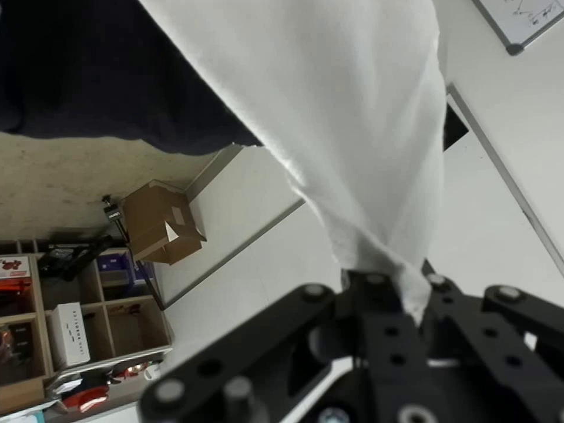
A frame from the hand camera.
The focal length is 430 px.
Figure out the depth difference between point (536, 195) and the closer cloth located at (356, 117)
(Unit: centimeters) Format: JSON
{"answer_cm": 139}
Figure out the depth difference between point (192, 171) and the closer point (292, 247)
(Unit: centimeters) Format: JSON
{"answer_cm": 51}
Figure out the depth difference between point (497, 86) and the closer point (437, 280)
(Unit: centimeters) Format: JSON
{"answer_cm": 147}
